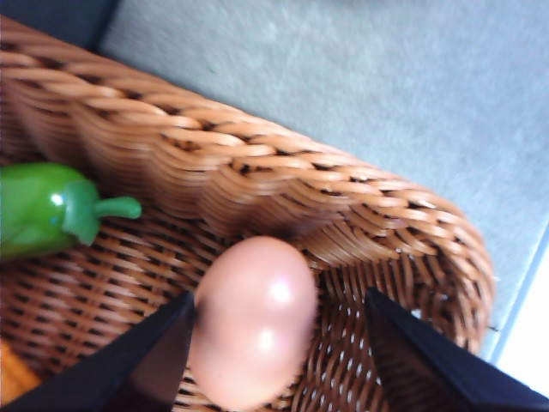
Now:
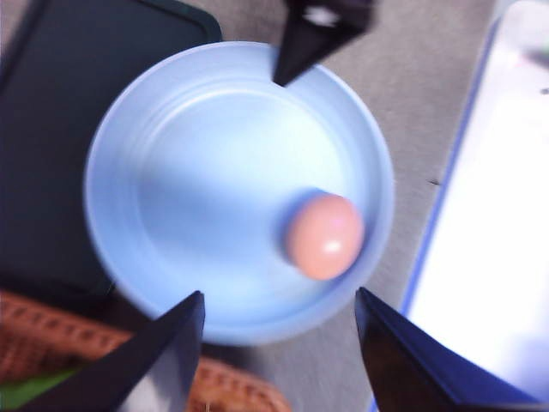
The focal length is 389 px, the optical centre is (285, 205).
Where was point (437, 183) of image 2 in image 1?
out of view
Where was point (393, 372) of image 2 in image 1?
on the gripper
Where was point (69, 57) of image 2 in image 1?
out of view
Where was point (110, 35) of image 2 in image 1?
out of view
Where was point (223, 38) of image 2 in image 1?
out of view
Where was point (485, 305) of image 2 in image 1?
out of view
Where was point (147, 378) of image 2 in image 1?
on the gripper
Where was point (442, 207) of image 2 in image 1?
out of view
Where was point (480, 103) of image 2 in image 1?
out of view
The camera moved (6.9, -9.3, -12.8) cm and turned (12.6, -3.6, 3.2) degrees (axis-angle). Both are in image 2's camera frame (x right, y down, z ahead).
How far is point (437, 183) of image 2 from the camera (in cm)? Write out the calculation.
Match in image 1: out of view, so can't triangulate
Depth by eye ~ 33.3 cm
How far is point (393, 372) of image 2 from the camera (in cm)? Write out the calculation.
Match in image 1: it moves with the camera, so can't triangulate
Depth by eye ~ 9.2 cm
